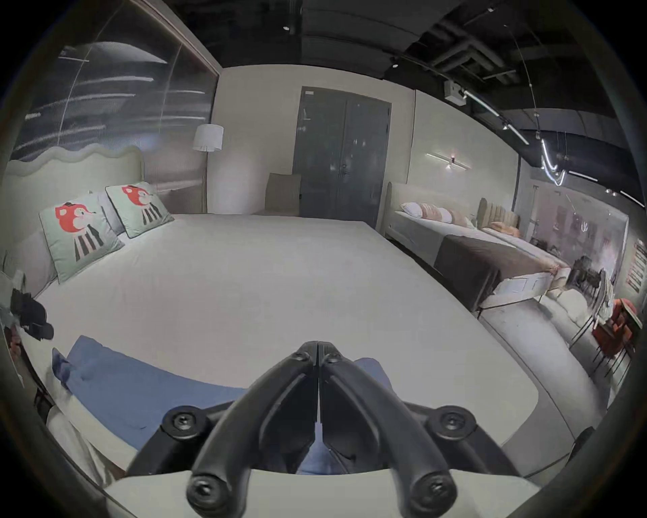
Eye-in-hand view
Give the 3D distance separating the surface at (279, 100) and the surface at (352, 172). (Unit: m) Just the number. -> 1.64
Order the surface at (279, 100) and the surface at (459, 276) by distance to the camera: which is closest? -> surface at (459, 276)
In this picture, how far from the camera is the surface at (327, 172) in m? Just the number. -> 2.75
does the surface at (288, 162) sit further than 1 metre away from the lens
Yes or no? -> Yes.
